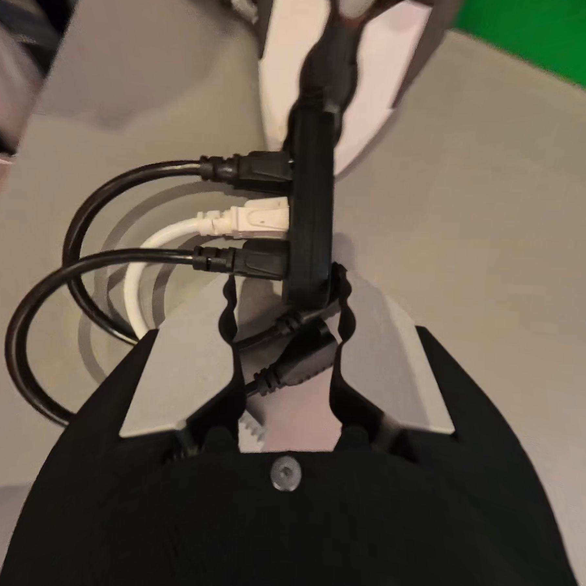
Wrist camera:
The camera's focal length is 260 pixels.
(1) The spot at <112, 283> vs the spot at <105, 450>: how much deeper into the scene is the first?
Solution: By about 13.7 cm.
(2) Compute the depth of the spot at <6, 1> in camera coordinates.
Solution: Its depth is about 63.0 cm.
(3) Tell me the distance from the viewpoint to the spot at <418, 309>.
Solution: Roughly 21.3 cm from the viewpoint.
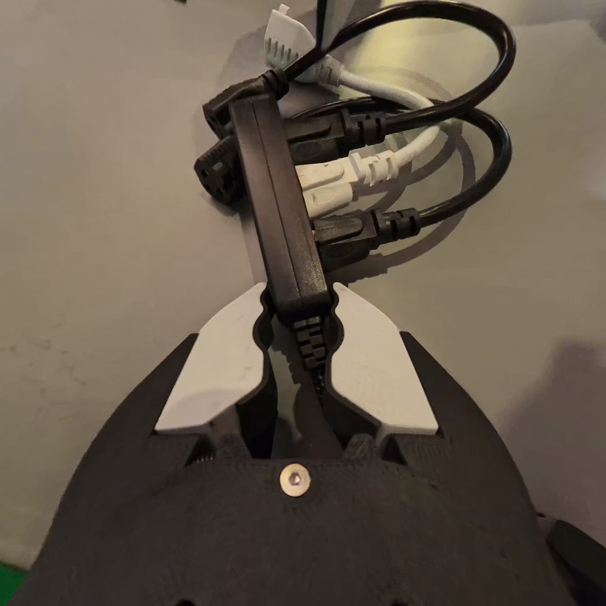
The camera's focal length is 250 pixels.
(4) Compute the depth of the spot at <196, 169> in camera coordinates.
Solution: Its depth is about 15.5 cm.
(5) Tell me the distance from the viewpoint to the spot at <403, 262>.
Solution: Roughly 16.6 cm from the viewpoint.
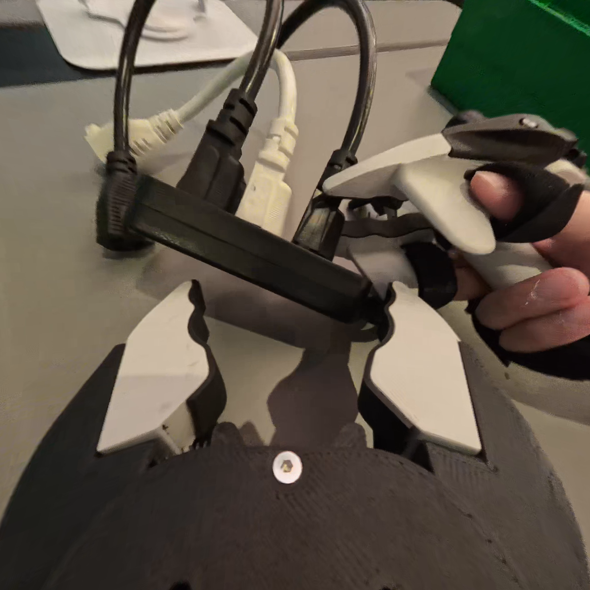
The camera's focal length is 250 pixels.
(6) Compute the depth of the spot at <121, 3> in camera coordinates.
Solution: Its depth is about 30.2 cm.
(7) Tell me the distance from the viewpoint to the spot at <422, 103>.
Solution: Roughly 33.3 cm from the viewpoint.
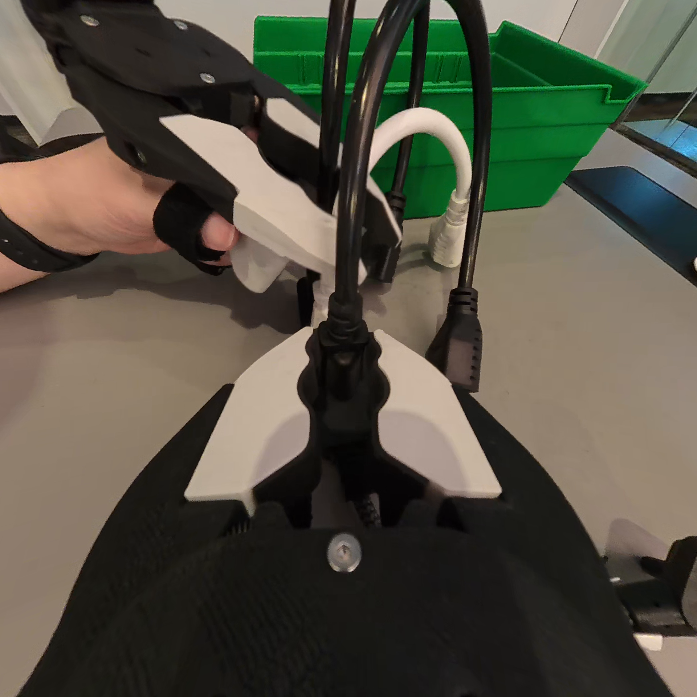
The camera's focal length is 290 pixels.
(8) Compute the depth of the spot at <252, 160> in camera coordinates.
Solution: Its depth is about 11.3 cm.
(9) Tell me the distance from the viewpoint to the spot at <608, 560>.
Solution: Roughly 13.9 cm from the viewpoint.
